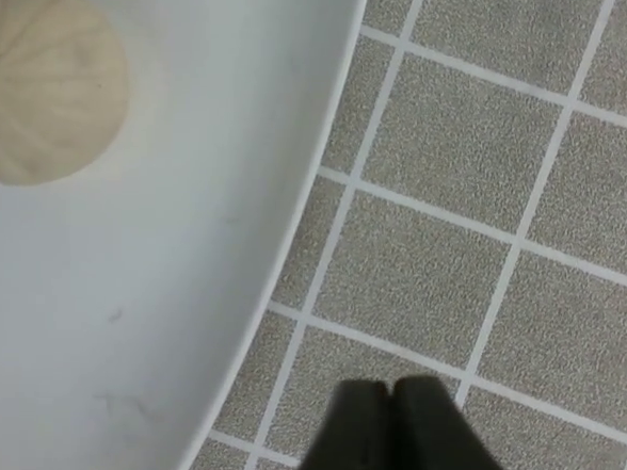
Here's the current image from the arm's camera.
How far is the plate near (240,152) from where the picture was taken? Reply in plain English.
270 millimetres, roughly.

